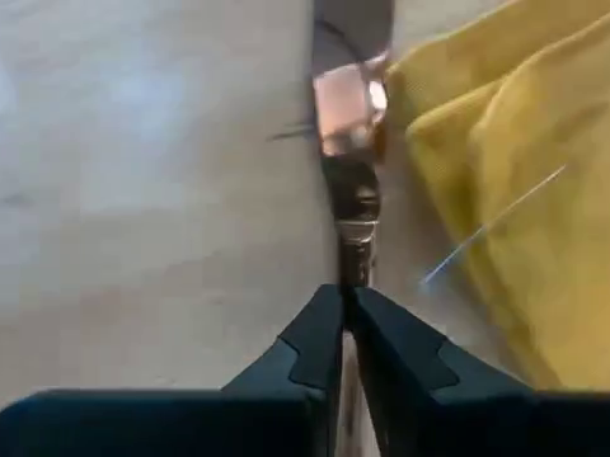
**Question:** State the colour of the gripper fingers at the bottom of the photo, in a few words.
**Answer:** black

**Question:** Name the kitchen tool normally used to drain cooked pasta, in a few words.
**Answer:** a colander

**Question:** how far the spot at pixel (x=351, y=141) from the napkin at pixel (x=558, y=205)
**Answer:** 5.3cm

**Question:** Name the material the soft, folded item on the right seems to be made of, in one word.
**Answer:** fabric

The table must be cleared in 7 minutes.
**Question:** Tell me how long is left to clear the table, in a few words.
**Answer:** 7 minutes

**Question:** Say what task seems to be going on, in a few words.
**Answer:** handling a long shiny object

